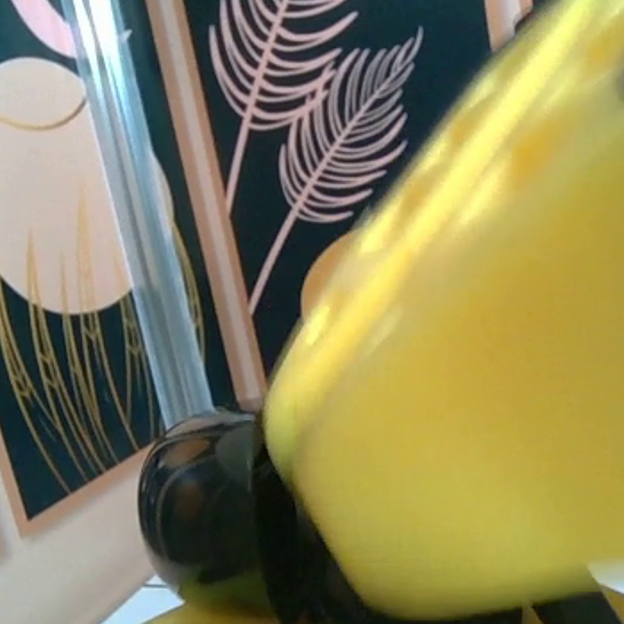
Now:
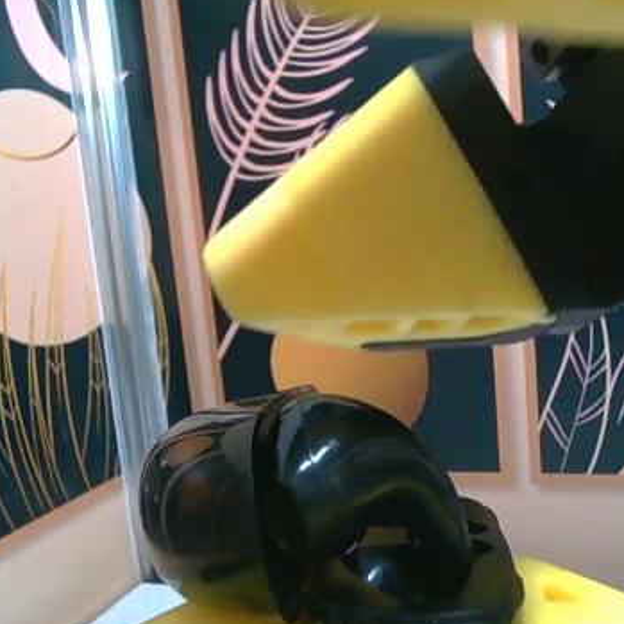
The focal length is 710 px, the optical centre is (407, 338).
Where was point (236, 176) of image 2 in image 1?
[249, 126]
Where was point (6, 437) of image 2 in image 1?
[51, 405]
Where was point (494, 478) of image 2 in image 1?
hidden
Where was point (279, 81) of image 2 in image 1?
[283, 23]
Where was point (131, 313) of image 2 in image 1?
[159, 276]
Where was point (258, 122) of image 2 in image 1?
[265, 68]
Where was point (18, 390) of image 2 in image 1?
[58, 359]
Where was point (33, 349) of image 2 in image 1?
[67, 318]
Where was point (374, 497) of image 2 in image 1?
moved
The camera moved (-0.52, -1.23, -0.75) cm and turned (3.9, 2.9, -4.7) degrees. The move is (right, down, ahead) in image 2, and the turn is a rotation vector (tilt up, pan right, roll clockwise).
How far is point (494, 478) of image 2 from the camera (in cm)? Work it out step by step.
Match in image 1: hidden, so can't triangulate
Depth ≈ 73.1 cm
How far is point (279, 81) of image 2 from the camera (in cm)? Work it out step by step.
Match in image 1: (283, 23)
Lens distortion: small
Without the rotation = (283, 23) rotated by (-3.9, -2.9, 4.7) degrees = (274, 66)
Parallax in y = 66 - 81 = -15 px
Pixels from centre = 66 - 338 = -272 px
Depth = (focal length · move down - pixels from centre · move ahead) / parallax = (710 · (-1.23) - (-272) · (-0.75)) / (-15) = (-873.3 - 204) / (-15) = -1077.3 / (-15) = 71.8 cm
